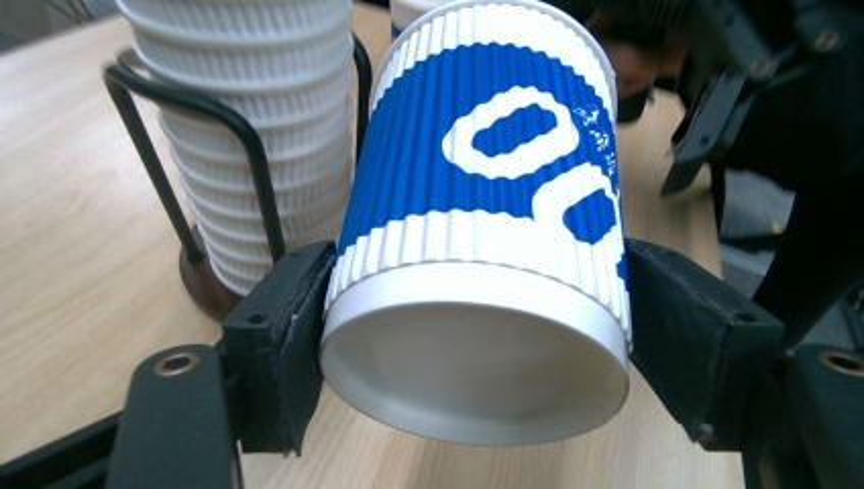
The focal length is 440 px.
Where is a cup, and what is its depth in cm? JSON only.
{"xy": [475, 341], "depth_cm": 7.2}
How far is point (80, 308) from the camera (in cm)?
22.7
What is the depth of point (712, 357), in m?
0.07
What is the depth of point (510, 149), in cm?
7.9
